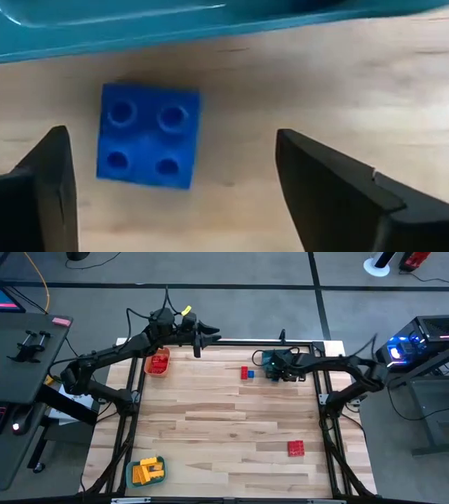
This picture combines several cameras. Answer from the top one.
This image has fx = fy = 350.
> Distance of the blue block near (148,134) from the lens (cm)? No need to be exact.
The blue block near (148,134) sits about 12 cm away.
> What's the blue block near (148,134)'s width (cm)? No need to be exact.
I'd estimate 3 cm.
